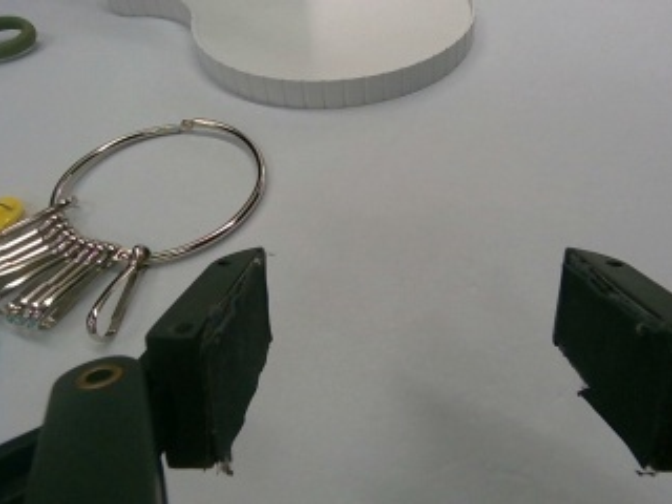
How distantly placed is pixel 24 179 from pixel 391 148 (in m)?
0.17

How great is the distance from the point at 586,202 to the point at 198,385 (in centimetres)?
17.1

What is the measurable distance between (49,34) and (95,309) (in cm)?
24.3

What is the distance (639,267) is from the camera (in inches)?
6.18

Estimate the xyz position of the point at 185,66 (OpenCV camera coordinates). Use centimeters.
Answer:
(-8.6, -10.7, 26.9)

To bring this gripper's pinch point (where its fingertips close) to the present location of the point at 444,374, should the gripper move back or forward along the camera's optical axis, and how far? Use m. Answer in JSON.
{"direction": "forward", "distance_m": 0.030}

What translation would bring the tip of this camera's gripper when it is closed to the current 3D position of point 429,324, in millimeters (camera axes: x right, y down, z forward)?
(14, 18, 41)

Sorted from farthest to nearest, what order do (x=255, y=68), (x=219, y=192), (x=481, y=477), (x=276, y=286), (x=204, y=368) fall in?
1. (x=255, y=68)
2. (x=219, y=192)
3. (x=276, y=286)
4. (x=481, y=477)
5. (x=204, y=368)

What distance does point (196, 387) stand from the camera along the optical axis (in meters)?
0.06

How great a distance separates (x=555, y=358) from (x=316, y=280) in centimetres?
8.5

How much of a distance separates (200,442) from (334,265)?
0.11 metres

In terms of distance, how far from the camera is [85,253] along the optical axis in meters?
0.18

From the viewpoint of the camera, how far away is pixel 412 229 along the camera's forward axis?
0.585ft

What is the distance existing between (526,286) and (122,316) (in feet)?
0.47

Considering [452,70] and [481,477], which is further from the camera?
[452,70]

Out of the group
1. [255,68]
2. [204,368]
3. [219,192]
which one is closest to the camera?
[204,368]

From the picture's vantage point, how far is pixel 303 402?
0.464ft

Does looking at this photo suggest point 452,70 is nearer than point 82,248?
No

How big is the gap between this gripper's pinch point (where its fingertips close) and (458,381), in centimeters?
4.9

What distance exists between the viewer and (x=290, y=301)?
0.16 meters

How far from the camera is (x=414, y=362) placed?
0.476 feet

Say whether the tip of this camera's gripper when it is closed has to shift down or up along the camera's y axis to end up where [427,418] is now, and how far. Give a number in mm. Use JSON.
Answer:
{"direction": "down", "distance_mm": 43}

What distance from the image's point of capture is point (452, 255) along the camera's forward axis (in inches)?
6.65

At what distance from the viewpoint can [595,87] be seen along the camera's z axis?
224mm

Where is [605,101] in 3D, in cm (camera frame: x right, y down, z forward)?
(13.5, -7.5, 21.6)

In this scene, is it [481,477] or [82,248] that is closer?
[481,477]

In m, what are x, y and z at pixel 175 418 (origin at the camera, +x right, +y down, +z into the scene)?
(-0.022, 0.023, 0.065)
